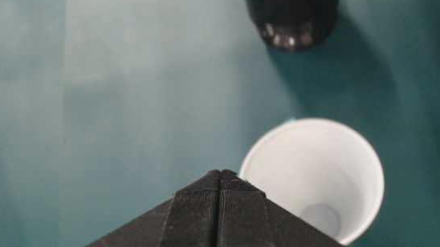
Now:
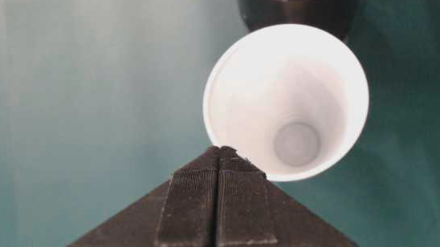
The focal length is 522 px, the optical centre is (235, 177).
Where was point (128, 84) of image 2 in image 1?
[160, 167]
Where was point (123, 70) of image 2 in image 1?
[156, 156]
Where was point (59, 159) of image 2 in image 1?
[96, 233]
